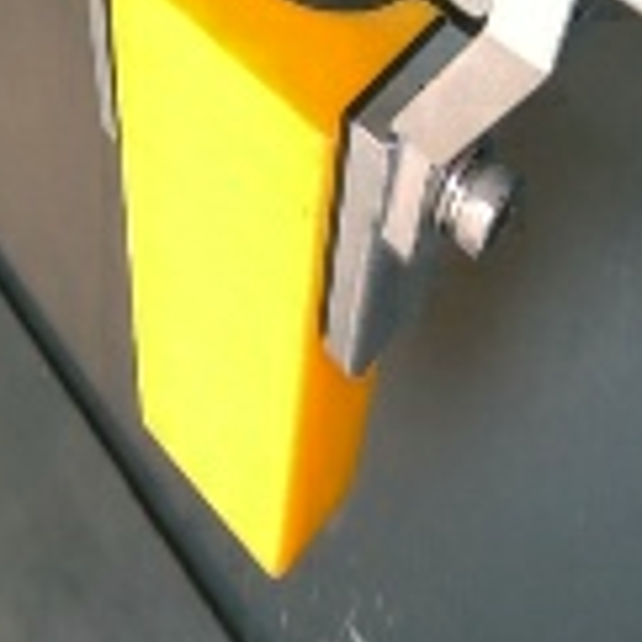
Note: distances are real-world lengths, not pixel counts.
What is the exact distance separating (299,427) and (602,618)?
0.603 feet

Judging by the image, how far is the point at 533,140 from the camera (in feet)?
0.96

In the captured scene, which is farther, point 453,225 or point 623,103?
point 623,103

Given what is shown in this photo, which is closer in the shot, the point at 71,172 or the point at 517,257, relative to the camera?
the point at 517,257

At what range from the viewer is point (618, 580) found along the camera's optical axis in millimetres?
291

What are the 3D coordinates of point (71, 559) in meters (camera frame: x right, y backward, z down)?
(-0.110, -0.354, 0.079)

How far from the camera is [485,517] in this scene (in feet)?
1.01

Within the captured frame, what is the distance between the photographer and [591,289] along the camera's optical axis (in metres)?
0.29

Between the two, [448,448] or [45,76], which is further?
[45,76]

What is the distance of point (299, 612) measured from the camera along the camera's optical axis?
0.35 metres

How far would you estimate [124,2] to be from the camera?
0.13m

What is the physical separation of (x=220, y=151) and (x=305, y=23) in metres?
0.02

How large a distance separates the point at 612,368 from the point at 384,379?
8.0 cm

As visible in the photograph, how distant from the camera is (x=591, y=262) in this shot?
28.8cm

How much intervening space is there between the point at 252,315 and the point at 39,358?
27.3cm

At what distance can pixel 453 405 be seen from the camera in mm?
312

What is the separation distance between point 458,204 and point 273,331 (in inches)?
1.74

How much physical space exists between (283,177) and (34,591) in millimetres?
277

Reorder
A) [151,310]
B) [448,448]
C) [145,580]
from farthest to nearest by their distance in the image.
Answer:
[145,580] → [448,448] → [151,310]

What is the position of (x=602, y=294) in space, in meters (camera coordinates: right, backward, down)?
(0.092, -0.288, -0.006)

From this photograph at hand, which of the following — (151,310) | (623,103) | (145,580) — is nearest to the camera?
(151,310)

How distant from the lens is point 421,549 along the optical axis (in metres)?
0.32

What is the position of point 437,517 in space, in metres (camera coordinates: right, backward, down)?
(0.043, -0.317, 0.056)
